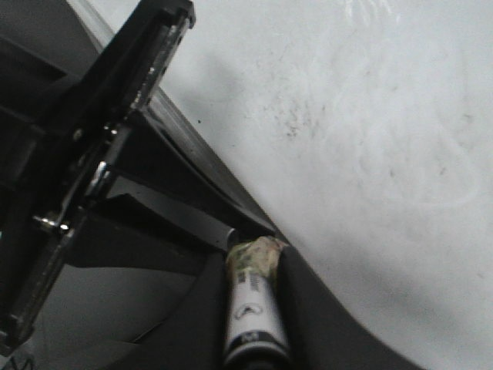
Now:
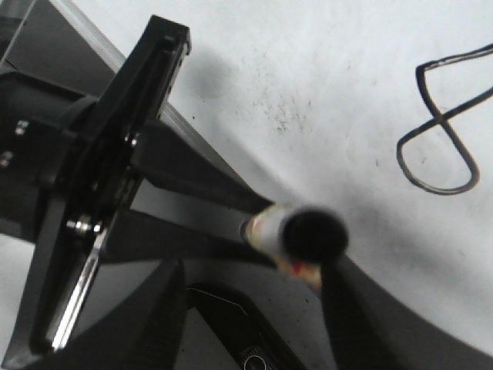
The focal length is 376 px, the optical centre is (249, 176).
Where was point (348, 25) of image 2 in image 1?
[371, 30]
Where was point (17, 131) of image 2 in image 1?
moved
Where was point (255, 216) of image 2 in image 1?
moved
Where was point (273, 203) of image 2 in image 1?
moved
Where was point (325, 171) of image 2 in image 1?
[335, 181]
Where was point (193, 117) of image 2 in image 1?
[199, 121]
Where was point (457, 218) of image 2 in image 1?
[476, 235]
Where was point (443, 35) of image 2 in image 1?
[470, 40]
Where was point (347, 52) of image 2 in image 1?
[367, 57]
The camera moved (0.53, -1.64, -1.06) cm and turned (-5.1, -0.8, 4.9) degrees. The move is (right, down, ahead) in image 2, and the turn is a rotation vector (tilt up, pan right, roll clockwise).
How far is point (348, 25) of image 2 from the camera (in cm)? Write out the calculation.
In image 1: (371, 30)
Lens distortion: small
With the camera's turn undone = (371, 30) rotated by (5.1, 0.8, -4.9) degrees = (367, -22)
Disparity in y = -22 − 25 = -47 px
Pixels from centre = -22 − 176 = -198 px
Depth = (focal length × move down − pixels from centre × move ahead) ÷ disparity = (376 × (-1.64) − (-198) × (-1.06)) ÷ (-47) = (-616.64 − 209.88) ÷ (-47) = -826.52 ÷ (-47) = 17.6 cm
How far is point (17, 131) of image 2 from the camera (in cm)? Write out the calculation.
In image 1: it moved, so can't triangulate
Depth ≈ 13.4 cm
